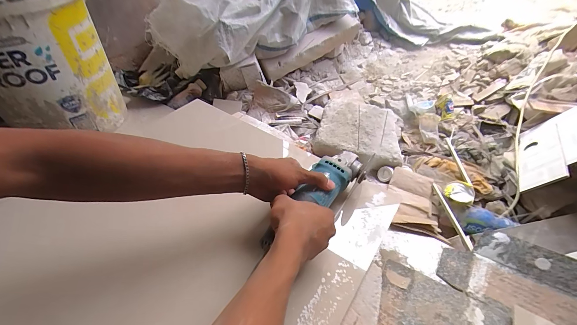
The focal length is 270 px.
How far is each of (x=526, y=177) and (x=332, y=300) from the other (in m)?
0.610

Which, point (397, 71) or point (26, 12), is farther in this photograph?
point (397, 71)

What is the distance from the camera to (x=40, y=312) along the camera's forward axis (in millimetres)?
374

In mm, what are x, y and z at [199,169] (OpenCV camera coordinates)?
(-125, 10, 376)

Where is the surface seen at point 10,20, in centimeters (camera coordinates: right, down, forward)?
(-51.1, -26.0, 49.2)

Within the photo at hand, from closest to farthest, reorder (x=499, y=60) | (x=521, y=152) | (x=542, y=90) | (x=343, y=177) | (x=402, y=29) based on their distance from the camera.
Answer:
(x=343, y=177)
(x=521, y=152)
(x=542, y=90)
(x=499, y=60)
(x=402, y=29)

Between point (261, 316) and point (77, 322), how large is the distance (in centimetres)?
30.9

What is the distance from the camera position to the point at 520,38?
3.760 ft

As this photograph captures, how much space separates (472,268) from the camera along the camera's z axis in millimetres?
507

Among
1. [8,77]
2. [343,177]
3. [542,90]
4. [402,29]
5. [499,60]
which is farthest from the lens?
[402,29]

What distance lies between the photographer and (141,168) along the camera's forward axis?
337mm

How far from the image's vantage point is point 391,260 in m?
0.530

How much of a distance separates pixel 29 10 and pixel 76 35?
10.3 centimetres

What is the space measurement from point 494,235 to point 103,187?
26.10 inches

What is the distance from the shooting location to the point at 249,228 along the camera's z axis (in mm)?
482

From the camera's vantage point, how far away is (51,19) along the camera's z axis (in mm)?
542

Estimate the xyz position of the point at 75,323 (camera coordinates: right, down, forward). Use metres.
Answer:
(-0.298, 0.225, 0.375)

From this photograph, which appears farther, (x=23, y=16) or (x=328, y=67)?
(x=328, y=67)

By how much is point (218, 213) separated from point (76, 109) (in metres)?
0.482

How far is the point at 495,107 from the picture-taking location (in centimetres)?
93.0

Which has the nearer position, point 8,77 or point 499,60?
point 8,77

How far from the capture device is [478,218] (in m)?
0.624

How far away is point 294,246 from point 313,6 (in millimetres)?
1007
